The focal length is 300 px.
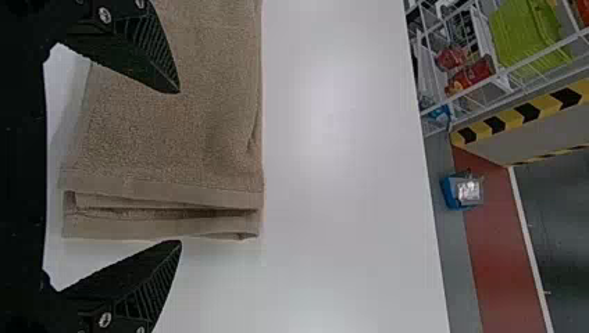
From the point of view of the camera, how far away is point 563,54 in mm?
1234

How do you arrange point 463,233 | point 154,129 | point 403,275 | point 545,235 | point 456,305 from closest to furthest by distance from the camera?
1. point 154,129
2. point 403,275
3. point 456,305
4. point 463,233
5. point 545,235

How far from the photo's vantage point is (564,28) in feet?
4.39

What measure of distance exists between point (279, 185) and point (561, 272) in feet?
10.91

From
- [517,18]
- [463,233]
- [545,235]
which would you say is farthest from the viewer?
[545,235]

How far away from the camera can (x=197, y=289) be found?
266mm

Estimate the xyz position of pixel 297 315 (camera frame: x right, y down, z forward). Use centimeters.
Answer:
(-0.1, 15.5, 30.9)

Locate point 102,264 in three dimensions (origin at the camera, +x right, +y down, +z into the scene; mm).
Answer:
(-155, 78, 235)

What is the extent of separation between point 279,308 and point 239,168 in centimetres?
14.7

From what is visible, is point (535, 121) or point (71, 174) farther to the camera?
point (535, 121)

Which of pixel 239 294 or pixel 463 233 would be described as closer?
pixel 239 294

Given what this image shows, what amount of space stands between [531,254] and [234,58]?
296.2 centimetres

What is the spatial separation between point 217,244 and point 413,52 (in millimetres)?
2139

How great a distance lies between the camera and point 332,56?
46.7 cm

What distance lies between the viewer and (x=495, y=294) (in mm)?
2027

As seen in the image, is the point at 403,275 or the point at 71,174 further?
the point at 403,275

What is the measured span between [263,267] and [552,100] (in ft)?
6.93

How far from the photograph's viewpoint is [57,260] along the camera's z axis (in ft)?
0.73

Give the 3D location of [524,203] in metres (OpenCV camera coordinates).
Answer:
(1.983, 0.336, 2.630)

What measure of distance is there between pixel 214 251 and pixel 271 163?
0.382 ft

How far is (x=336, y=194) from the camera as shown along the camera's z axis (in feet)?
1.27

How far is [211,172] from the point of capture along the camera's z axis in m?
0.27

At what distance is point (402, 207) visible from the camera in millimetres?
449
